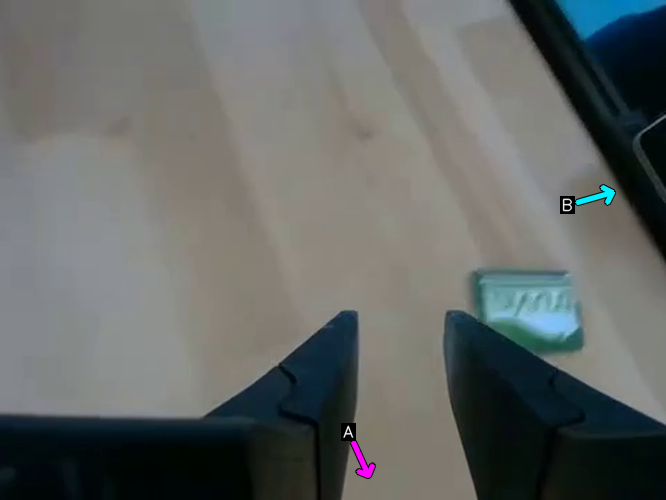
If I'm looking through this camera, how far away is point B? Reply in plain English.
Roughly 9.4 inches from the viewpoint.
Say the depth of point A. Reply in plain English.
7.1 inches.
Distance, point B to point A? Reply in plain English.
Somewhere around 7.6 inches.
